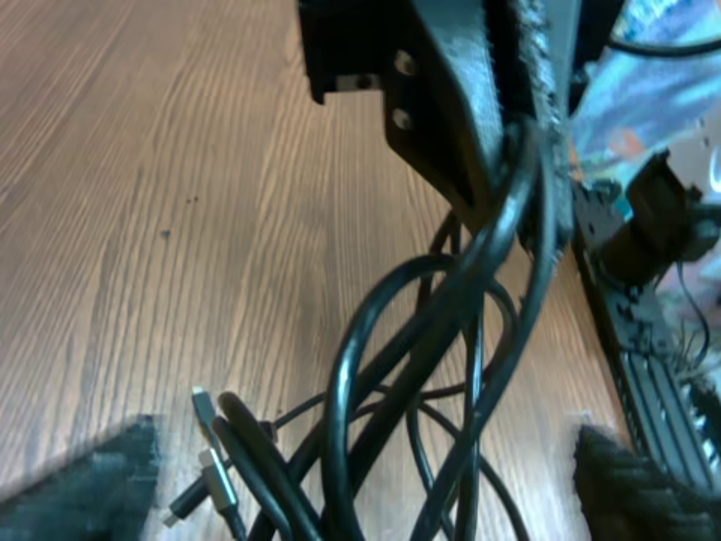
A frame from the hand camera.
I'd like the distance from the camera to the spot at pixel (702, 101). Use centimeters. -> Approximately 100cm.
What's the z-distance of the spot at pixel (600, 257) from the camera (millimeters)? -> Roughly 529mm.
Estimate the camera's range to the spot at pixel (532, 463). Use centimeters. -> Roughly 41cm.
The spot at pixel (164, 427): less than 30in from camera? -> yes
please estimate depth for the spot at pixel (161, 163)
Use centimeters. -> It's 51cm away.
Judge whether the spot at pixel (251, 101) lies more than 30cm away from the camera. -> yes
